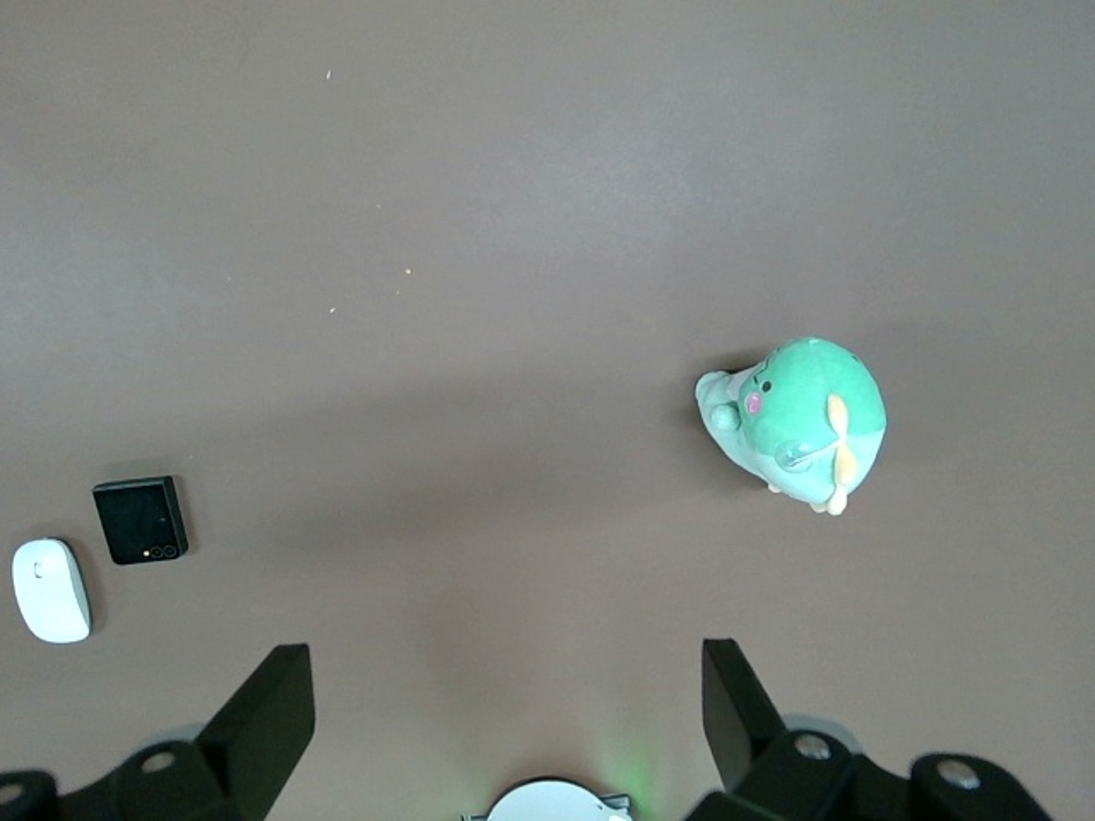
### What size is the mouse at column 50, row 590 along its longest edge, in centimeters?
Roughly 11.3 cm.

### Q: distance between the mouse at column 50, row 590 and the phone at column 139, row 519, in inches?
Looks like 4.8 in.

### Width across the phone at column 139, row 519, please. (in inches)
Something like 3.1 in.

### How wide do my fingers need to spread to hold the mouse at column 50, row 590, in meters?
I'd say 0.066 m.

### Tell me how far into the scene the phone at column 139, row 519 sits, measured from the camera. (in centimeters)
Around 64.9 cm.

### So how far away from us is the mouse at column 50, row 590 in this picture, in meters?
Estimated at 0.659 m.

